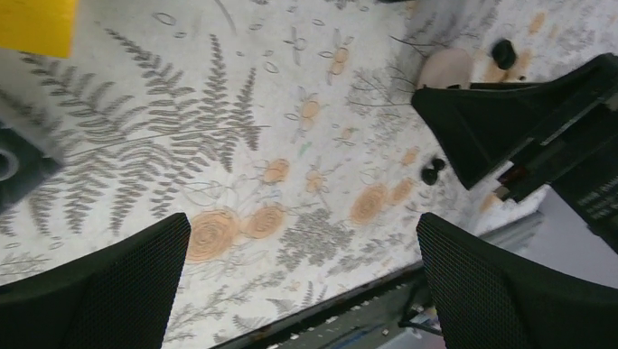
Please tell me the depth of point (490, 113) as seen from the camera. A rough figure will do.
It's about 0.23 metres away.
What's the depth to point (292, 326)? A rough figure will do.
0.37 metres.
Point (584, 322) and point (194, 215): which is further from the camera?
Point (194, 215) is deeper.
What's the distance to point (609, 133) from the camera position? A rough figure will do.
It's roughly 0.19 metres from the lens.
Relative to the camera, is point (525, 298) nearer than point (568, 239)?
yes
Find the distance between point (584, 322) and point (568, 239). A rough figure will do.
They're about 0.80 metres apart.
